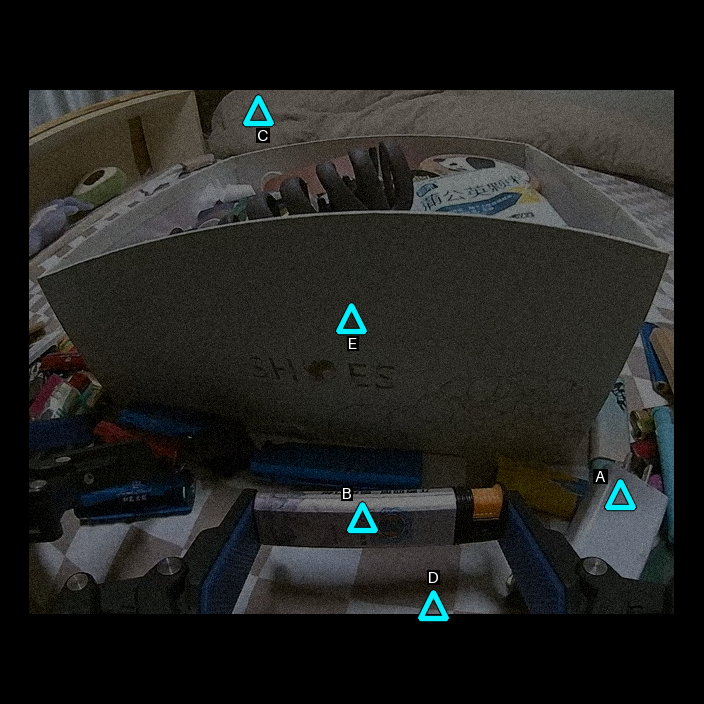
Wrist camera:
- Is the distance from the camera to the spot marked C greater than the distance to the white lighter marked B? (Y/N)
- Y
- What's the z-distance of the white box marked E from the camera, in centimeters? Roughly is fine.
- 12cm
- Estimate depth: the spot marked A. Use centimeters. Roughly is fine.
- 10cm
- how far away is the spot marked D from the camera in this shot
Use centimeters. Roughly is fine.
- 10cm
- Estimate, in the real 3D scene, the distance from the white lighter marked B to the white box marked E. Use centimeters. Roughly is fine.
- 6cm
